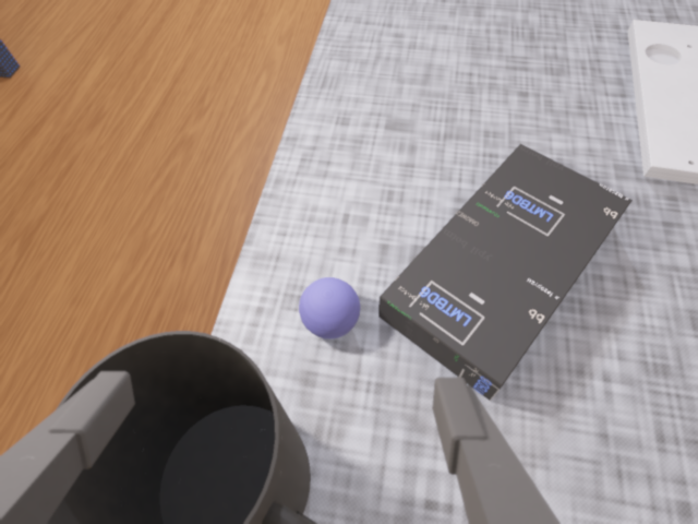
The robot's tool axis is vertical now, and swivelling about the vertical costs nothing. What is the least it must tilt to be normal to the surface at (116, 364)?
90°.
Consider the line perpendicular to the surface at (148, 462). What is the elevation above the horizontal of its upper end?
0°.
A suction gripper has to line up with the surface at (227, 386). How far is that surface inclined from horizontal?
90°.
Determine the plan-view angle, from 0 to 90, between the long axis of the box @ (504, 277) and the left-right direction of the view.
49°.
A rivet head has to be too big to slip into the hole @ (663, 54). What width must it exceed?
0.03 metres.
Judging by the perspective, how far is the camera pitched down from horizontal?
58°.
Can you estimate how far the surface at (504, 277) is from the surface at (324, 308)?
0.12 metres.
